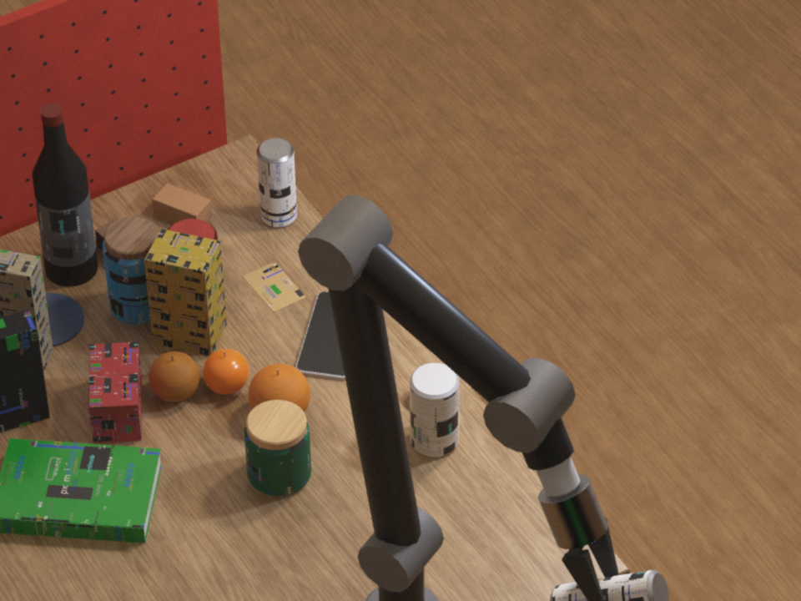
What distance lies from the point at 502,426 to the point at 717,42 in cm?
274.6

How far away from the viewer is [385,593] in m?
3.646

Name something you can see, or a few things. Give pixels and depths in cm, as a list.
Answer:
- box (115, 392): 392.0 cm

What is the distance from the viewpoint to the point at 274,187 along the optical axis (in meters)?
4.185

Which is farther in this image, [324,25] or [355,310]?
[324,25]

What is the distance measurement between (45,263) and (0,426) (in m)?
0.302

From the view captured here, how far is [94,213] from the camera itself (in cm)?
427.2

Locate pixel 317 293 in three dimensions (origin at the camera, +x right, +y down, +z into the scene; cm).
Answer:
(-11.8, -1.0, 415.0)

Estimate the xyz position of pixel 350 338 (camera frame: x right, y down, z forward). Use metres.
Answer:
(-0.058, 0.044, 3.355)

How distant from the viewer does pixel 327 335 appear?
408.0 centimetres

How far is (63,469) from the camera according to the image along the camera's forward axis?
388.0 centimetres

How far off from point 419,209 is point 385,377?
2222 millimetres

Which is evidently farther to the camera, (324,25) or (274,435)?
(324,25)

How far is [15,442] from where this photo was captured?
154.11 inches

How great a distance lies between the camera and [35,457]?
389.6 cm

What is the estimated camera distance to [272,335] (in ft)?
13.425

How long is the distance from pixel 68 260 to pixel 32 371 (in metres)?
0.264
